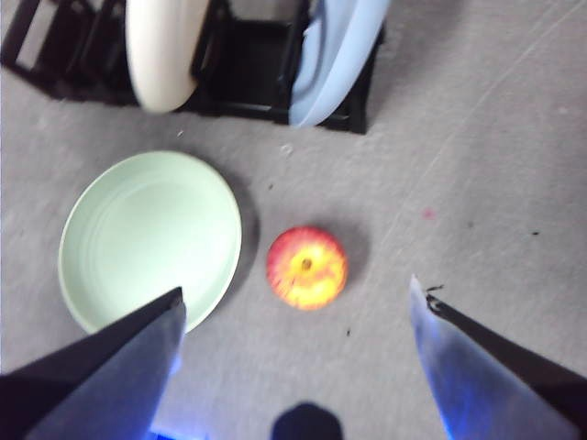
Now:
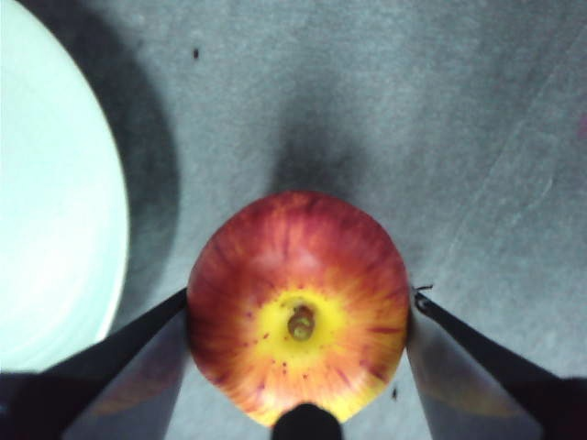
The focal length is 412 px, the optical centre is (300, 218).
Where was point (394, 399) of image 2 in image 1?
[348, 335]
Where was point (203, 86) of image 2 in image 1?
[272, 198]
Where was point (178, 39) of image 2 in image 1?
[264, 181]
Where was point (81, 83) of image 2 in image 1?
[229, 196]
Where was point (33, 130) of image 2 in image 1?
[204, 215]
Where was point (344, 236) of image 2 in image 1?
[313, 236]
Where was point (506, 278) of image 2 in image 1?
[396, 277]
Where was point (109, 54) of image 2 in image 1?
[237, 187]
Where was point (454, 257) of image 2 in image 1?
[374, 268]
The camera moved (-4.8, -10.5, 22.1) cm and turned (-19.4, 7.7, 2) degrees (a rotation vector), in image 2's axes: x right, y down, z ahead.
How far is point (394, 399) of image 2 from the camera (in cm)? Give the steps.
Match in image 1: (348, 335)
Lens distortion: small
Without the rotation = (348, 335) rotated by (19.4, -7.7, -2) degrees = (293, 191)
Parallax in y = 191 − 399 = -208 px
Pixels from centre = 191 − 218 = -27 px
Depth = (focal length × move down − pixels from centre × move ahead) / parallax = (412 × (-10.5) − (-27) × 22.1) / (-208) = (-4326 − (-596.7)) / (-208) = -3729.3 / (-208) = 17.9 cm
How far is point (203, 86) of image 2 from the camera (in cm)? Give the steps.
Match in image 1: (272, 198)
Lens distortion: small
Without the rotation = (272, 198) rotated by (19.4, -7.7, -2) degrees = (207, 50)
Parallax in y = 50 − 86 = -36 px
Pixels from centre = 50 − 218 = -168 px
Depth = (focal length × move down − pixels from centre × move ahead) / parallax = (412 × (-10.5) − (-168) × 22.1) / (-36) = (-4326 − (-3712.8)) / (-36) = -613.2 / (-36) = 17.0 cm
